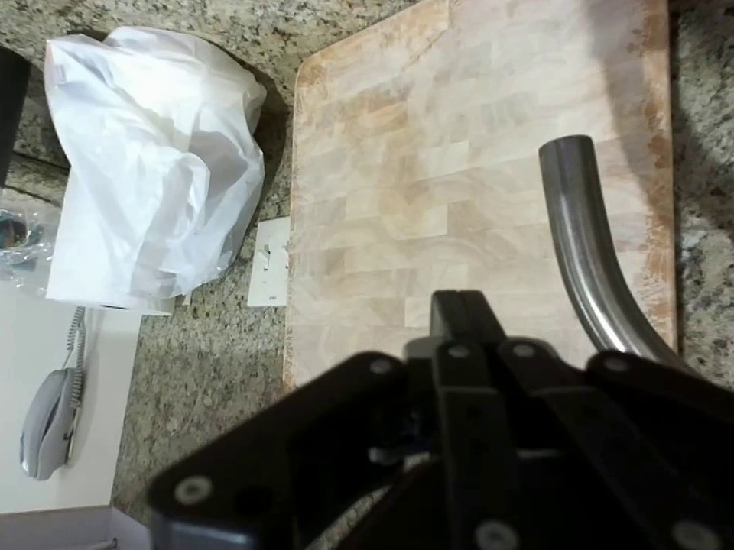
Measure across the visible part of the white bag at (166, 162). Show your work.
Actual size ≈ 21.0 cm
Opposite edges: (70, 164), (262, 162)
Apparent size = √((262 − 70)² + (164 − 162)²) = 192 px
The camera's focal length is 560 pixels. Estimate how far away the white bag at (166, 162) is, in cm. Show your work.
Depth = focal length × actual size / apparent size = 560 × 21.0 / 192 = 61.2 cm
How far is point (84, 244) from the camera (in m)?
0.72
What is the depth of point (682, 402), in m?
0.11
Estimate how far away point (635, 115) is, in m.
0.36
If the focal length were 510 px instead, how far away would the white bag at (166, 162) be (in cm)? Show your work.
Depth = focal length × actual size / apparent size = 510 × 21.0 / 192 = 55.8 cm
